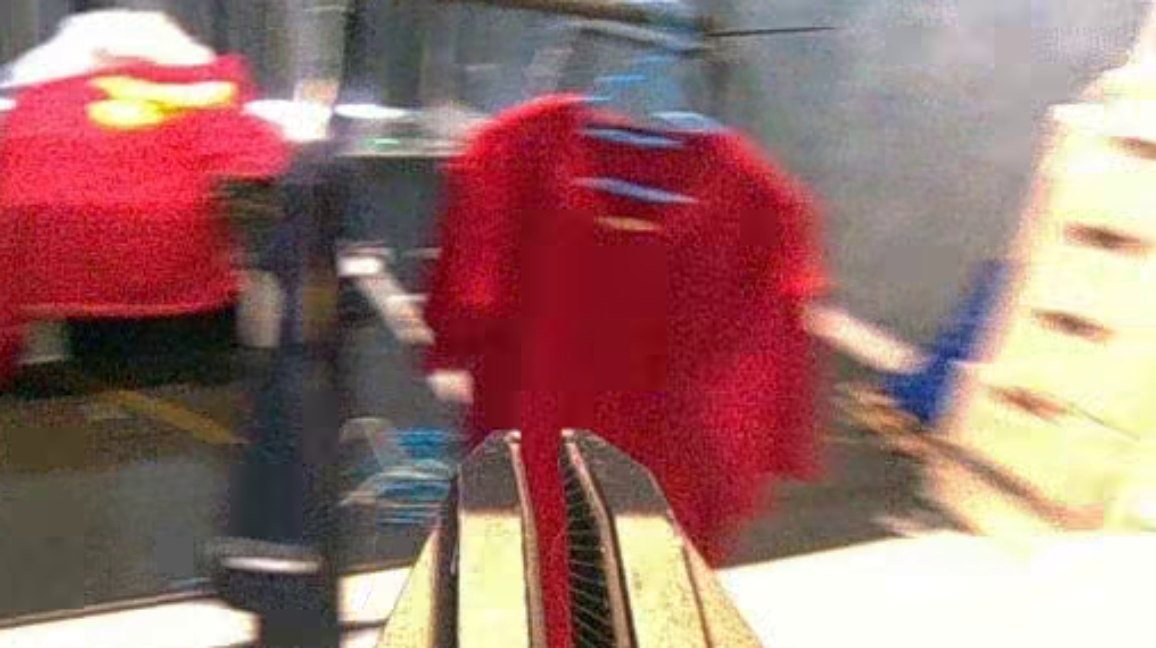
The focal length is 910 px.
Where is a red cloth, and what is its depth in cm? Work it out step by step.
Location: (663, 342)
Endpoints: (472, 423), (821, 287)
Span in pixels = sqrt((821 - 472)^2 + (423 - 287)^2) = 375 px
Actual span: about 35.8 cm
Depth = focal length * actual span / span in pixels = 910 * 35.8 / 375 = 86.9 cm
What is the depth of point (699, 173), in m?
0.812
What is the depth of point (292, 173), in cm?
68.6
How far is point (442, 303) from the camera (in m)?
0.886
